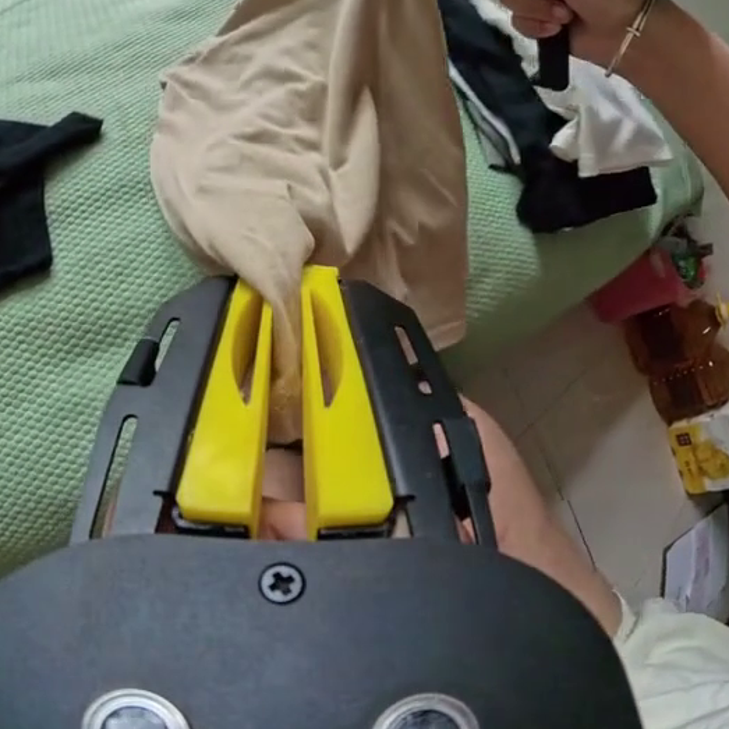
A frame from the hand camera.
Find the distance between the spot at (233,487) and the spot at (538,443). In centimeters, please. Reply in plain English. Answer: From the spot at (233,487) to the spot at (538,443) it is 101.5 centimeters.
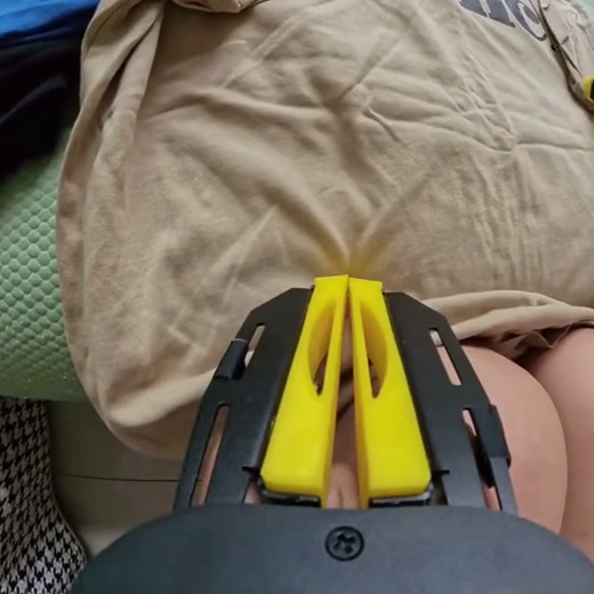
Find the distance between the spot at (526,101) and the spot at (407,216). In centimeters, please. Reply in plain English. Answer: From the spot at (526,101) to the spot at (407,216) it is 14.1 centimeters.
